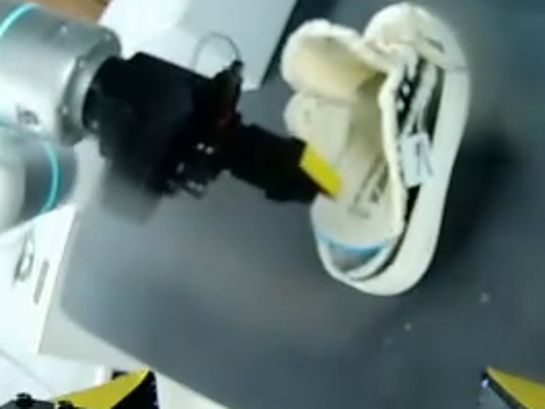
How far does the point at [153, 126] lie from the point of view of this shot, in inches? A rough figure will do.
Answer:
10 inches.
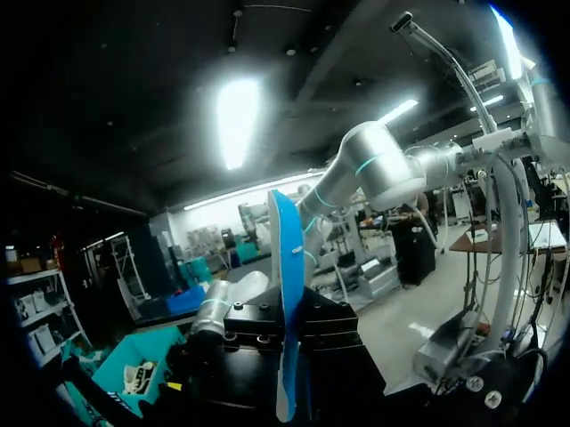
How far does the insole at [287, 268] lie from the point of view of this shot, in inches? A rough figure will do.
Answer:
4 inches.
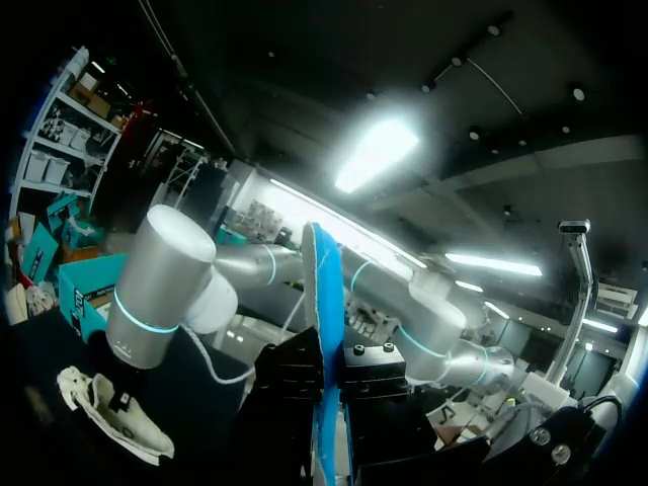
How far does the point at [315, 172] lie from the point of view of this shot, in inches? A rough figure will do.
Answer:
209 inches.
